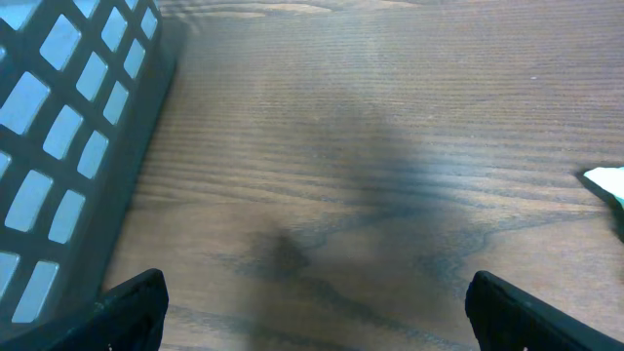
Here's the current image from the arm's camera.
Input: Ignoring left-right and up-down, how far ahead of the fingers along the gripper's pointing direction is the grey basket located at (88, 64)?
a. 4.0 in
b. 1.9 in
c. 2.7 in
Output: a.
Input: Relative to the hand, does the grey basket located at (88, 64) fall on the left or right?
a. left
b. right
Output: a.
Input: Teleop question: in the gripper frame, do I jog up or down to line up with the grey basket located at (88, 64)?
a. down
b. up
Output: b.
